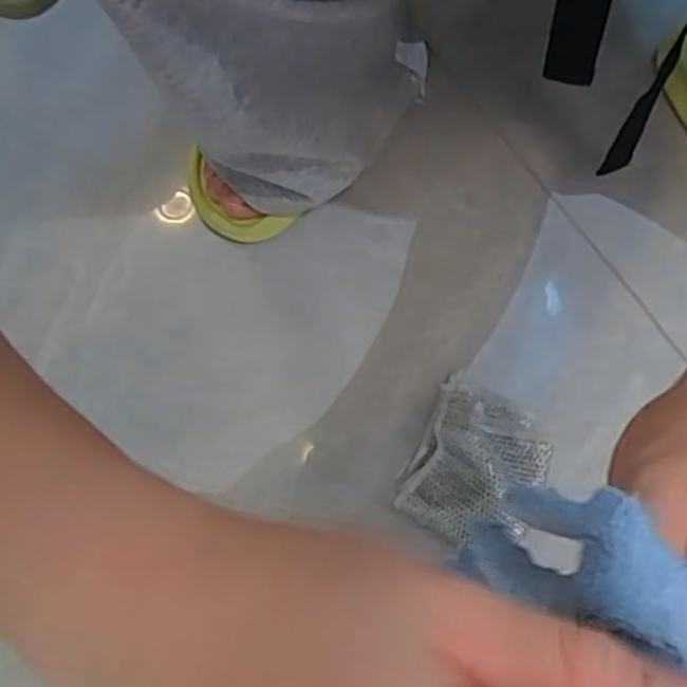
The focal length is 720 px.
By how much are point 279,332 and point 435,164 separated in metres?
0.182

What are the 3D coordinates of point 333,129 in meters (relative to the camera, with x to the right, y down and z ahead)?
(-0.007, -0.141, 0.475)

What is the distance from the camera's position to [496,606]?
146mm

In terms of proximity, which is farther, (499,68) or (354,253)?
(499,68)

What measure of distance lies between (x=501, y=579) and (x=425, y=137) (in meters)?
0.404

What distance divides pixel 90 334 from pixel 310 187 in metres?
0.197

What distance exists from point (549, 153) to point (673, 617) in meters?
0.473

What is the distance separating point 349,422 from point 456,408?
0.079 meters

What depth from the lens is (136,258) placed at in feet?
1.823

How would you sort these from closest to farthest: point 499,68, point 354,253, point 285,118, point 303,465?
point 285,118, point 303,465, point 354,253, point 499,68

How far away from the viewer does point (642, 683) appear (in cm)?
13.5

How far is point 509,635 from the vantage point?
0.464ft

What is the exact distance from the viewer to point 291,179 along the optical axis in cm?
49.9

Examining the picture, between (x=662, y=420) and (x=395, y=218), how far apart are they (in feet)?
1.169

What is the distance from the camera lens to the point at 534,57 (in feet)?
1.997

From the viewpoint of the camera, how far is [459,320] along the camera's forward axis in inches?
20.41

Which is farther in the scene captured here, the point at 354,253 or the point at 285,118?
the point at 354,253

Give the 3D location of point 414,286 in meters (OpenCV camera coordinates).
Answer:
(0.053, -0.042, 0.529)

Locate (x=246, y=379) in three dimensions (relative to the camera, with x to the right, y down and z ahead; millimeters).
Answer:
(-70, 26, 522)

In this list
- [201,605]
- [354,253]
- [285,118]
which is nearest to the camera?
[201,605]

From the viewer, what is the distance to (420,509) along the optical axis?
0.451m

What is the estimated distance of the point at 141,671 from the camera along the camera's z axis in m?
0.147
